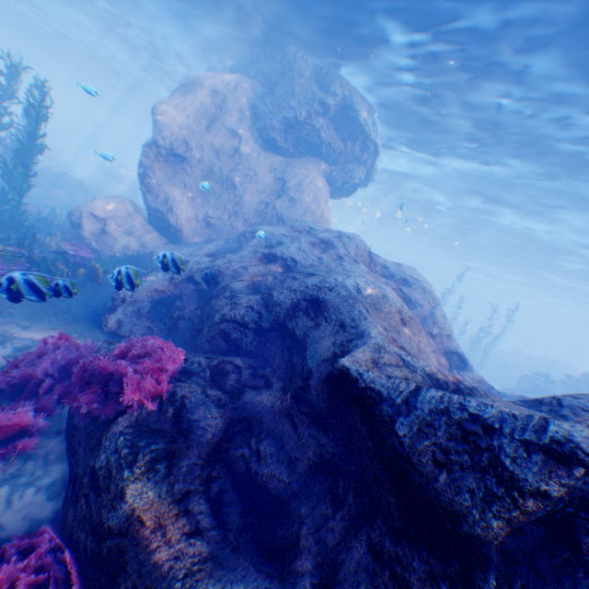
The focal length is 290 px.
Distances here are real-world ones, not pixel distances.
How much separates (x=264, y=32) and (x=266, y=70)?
1.39m

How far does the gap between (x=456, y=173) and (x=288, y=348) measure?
19.3 m

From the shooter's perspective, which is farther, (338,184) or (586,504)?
(338,184)

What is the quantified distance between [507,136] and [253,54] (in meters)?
13.3

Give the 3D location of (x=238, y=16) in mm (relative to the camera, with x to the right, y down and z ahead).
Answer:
(-2495, -12474, 13195)

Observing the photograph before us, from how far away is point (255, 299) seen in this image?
6.27m

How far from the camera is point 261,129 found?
13.8 meters

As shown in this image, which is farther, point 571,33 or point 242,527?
point 571,33

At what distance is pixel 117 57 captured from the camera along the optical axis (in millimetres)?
24266

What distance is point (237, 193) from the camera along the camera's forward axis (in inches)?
528

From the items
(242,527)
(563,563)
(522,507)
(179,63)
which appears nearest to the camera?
(522,507)

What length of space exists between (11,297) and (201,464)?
395 centimetres

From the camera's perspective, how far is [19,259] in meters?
7.70

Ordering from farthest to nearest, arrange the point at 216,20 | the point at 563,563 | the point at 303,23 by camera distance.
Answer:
the point at 216,20 → the point at 303,23 → the point at 563,563

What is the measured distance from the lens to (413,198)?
27.1 m

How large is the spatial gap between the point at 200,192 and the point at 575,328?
8622cm

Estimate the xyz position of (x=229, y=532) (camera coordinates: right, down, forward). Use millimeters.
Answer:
(-716, 2625, 3250)

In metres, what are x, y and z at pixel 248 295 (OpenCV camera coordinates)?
(-1.03, 0.03, 6.50)

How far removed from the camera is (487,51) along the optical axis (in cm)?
977

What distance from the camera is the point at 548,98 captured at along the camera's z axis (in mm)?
10531

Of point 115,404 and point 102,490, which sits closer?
point 102,490

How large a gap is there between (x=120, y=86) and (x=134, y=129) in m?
28.6

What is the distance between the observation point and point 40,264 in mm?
7992
